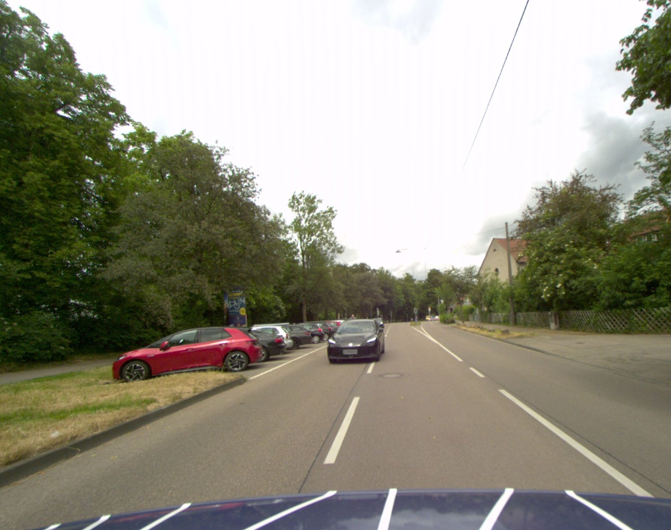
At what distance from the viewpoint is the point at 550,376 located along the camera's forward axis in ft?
25.7

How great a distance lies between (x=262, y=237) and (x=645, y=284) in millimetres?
19922

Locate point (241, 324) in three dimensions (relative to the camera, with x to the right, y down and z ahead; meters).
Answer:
(-5.90, 3.99, 23.53)

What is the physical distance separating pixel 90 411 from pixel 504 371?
940cm

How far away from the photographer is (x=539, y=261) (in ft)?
65.2

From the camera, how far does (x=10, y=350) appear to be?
50.9ft

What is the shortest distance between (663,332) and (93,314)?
105 ft

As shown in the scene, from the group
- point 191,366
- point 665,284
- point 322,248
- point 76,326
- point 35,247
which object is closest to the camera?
point 191,366

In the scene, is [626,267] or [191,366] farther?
[626,267]

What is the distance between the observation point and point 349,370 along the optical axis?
1070 centimetres

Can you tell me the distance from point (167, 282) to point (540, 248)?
19919 mm

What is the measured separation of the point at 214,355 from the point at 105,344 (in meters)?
11.8

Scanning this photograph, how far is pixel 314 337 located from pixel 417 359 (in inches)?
486

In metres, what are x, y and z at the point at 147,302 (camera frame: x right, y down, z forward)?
(-11.60, 2.60, 24.16)

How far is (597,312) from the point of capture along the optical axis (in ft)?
51.2

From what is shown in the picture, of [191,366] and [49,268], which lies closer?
[191,366]

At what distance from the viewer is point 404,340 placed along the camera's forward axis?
22.2m

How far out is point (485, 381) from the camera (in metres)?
7.75

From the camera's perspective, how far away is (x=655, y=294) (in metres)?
13.7

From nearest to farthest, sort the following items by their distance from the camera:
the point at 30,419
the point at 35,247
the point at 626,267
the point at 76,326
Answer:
the point at 30,419, the point at 626,267, the point at 35,247, the point at 76,326

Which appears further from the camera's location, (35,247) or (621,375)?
(35,247)

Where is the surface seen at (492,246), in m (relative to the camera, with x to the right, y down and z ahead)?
(29.93, -3.61, 62.46)

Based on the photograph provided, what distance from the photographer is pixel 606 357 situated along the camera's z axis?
366 inches
